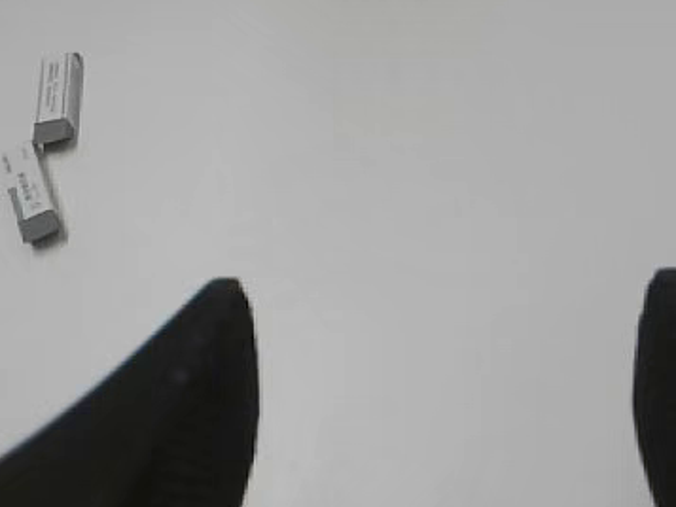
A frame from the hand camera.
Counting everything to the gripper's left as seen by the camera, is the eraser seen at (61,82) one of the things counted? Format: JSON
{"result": "yes"}
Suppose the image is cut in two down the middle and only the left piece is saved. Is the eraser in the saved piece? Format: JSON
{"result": "yes"}
